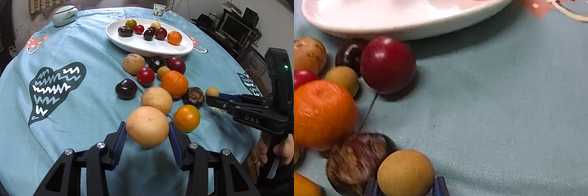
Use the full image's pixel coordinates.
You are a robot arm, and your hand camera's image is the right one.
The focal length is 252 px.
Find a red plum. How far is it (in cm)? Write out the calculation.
Location: (388, 65)
Edges: (374, 38), (400, 91)
Size in pixels = √((400 − 374)² + (91 − 38)²) = 59 px
True size ≈ 4.2 cm
Distance from the camera = focal length × true size / size in pixels = 252 × 4.2 / 59 = 17.9 cm
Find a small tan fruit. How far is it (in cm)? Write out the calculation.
Location: (406, 176)
Edges: (377, 175), (434, 175)
Size in pixels = 434 − 377 = 57 px
True size ≈ 2.7 cm
Distance from the camera = focal length × true size / size in pixels = 252 × 2.7 / 57 = 11.9 cm
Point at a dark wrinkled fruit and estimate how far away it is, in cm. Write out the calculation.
Location: (356, 163)
Edges: (334, 188), (375, 133)
Size in pixels = √((375 − 334)² + (188 − 133)²) = 69 px
True size ≈ 4.0 cm
Distance from the camera = focal length × true size / size in pixels = 252 × 4.0 / 69 = 14.6 cm
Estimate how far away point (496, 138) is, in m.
0.148
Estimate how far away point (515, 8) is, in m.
0.221
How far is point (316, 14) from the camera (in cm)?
24.8
